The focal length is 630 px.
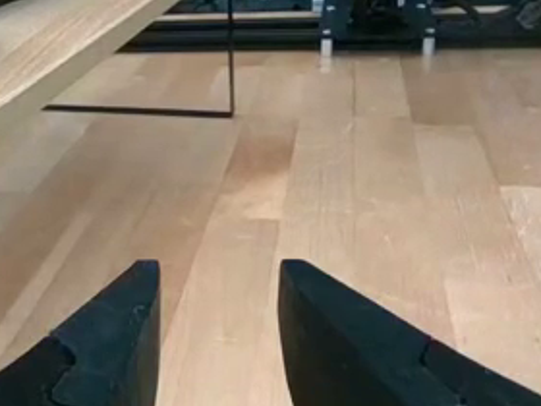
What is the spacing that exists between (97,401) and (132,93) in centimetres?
60.7

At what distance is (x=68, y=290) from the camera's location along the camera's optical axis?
0.351 meters

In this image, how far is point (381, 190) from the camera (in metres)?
0.449

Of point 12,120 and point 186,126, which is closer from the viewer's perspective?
point 12,120

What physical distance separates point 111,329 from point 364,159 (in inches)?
16.75

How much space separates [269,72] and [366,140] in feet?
0.639

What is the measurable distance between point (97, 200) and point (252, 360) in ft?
0.639

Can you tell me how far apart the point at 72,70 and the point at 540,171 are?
1.124ft

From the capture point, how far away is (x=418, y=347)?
0.258 ft

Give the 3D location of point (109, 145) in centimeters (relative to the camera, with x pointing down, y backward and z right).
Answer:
(-4.9, -52.3, -13.9)

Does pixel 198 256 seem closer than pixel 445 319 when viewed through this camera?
No

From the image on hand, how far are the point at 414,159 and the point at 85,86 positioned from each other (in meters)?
0.364

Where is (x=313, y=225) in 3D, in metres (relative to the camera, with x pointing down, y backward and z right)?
(0.014, -0.409, 0.026)

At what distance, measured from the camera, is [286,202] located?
437 millimetres

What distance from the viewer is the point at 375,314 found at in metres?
0.088

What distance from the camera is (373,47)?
72.9 centimetres

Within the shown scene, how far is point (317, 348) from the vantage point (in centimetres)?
9.0

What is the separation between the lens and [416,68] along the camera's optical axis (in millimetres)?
668

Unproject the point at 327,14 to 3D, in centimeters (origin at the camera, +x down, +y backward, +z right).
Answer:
(-21.5, -72.6, 6.2)

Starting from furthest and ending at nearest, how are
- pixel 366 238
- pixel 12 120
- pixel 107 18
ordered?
pixel 366 238, pixel 107 18, pixel 12 120

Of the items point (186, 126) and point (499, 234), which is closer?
point (499, 234)

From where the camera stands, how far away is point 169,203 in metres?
0.437

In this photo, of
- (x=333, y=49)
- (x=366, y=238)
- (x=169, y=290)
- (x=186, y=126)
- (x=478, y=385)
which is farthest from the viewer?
(x=333, y=49)
